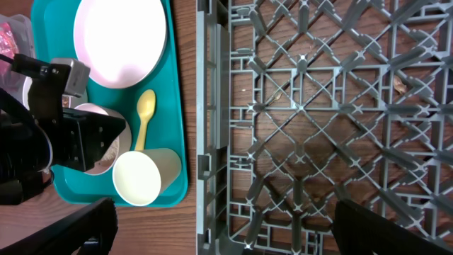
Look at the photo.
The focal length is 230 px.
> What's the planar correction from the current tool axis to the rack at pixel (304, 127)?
It's 110 mm to the right and 62 mm down.
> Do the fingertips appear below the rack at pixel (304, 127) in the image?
Yes.
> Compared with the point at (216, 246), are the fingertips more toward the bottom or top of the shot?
The fingertips are closer to the top edge than the point at (216, 246).
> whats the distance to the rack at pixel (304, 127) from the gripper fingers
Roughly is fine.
252 mm in a straight line.
